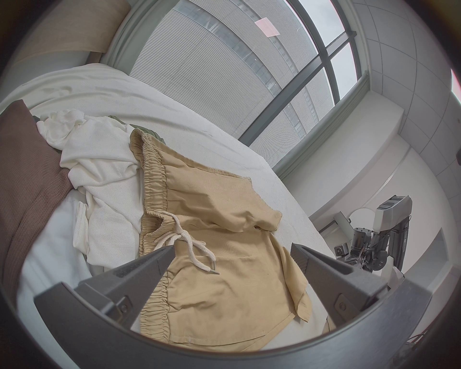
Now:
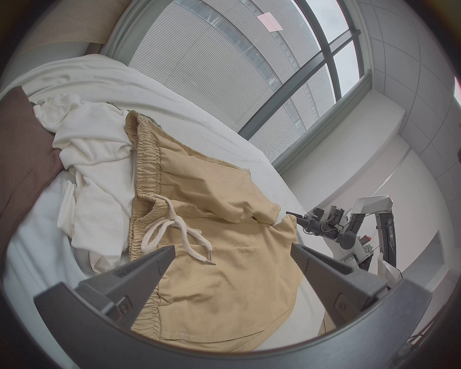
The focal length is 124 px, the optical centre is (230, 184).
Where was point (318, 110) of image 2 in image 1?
[317, 113]
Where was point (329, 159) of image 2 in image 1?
[330, 162]
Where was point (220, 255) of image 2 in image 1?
[223, 265]
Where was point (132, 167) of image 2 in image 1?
[139, 185]
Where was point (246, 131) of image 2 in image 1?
[247, 136]
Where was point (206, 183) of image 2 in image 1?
[209, 197]
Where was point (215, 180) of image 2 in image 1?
[217, 190]
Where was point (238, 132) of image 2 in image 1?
[239, 138]
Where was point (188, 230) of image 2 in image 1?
[193, 242]
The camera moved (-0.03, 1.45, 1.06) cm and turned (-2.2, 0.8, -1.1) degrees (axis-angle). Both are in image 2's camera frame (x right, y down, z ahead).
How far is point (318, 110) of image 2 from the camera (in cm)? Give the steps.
In image 1: (317, 113)
Lens distortion: too large to triangulate
Depth by eye ≈ 142.2 cm
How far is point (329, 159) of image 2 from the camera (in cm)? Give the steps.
In image 1: (330, 162)
Lens distortion: too large to triangulate
Depth by eye ≈ 162.7 cm
